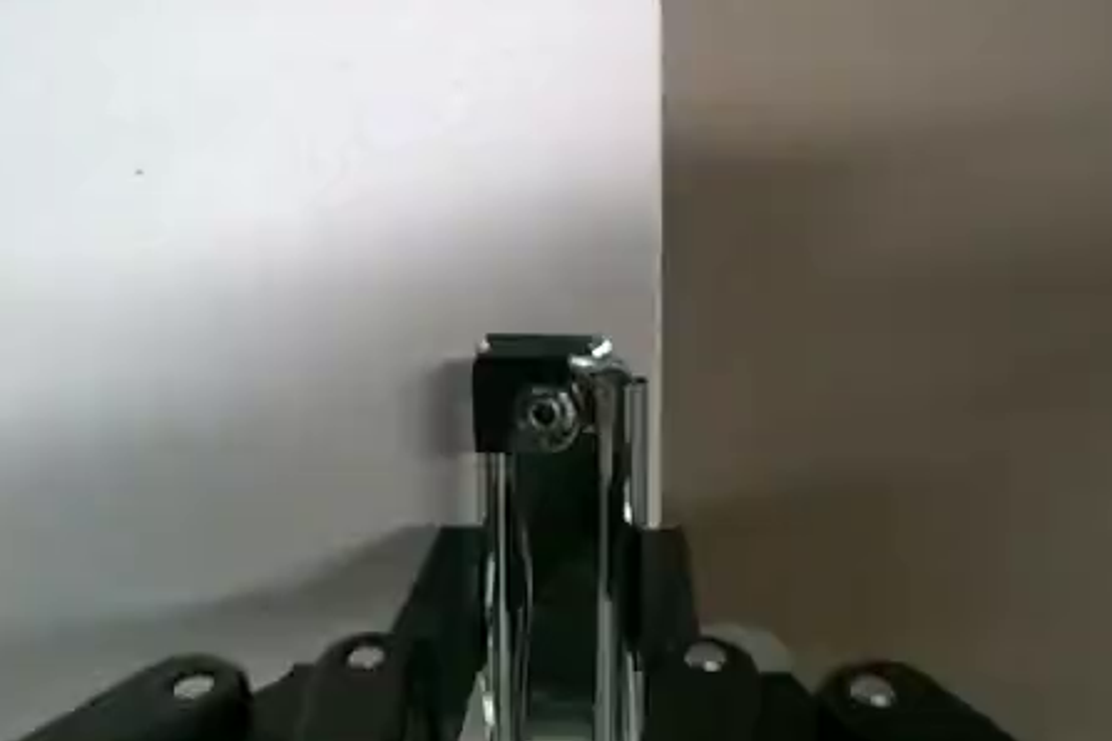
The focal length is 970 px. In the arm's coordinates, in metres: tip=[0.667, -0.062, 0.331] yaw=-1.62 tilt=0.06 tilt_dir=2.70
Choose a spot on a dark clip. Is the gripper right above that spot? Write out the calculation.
Dark clip: at (553, 401)
Going straight down, the gripper lands at: (565, 580)
Error right in the picture ≈ -0.002 m
Error up in the picture ≈ 0.031 m
Picture right, in the arm's axes = (cos(yaw), sin(yaw)) = (cos(-1.62), sin(-1.62)) = (-0.049, -0.999)
Picture up, in the arm's axes = (-sin(yaw), cos(yaw)) = (0.999, -0.049)
Move = error right · picture right + error up · picture up = -0.002 · (-0.049, -0.999) + 0.031 · (0.999, -0.049) = (0.031, 0.000) m
Goal = tip + move = (0.667, -0.062) + (0.031, 0.000) = (0.698, -0.062) m
Length of the move = √(0.031² + 0.000²) = 0.031 m
Lined up (within 0.02 m)? 0.031 ≥ 0.02, so no
